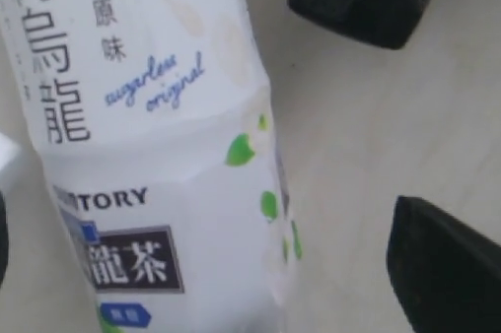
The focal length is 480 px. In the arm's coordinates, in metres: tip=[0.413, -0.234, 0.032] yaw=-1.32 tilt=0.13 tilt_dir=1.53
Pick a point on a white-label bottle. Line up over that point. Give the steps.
White-label bottle: pixel (143, 82)
Where the gripper would land: (206, 228)
Offset right in the image ≈ -0.011 m
Offset up in the image ≈ 0.041 m
Image right, in the arm's axes = (cos(yaw), sin(yaw)) = (cos(-1.32), sin(-1.32)) = (0.248, -0.969)
Image up, in the arm's axes = (-sin(yaw), cos(yaw)) = (0.969, 0.248)
Move = offset right × image right + offset up × image up = -0.011 × (0.248, -0.969) + 0.041 × (0.969, 0.248) = (0.037, 0.021) m
Goal = tip + move = (0.413, -0.234) + (0.037, 0.021) = (0.450, -0.213) m
Length of the move = √(0.037² + 0.021²) = 0.043 m
Already lined up (within 0.02 m)? 0.043 ≥ 0.02, so no
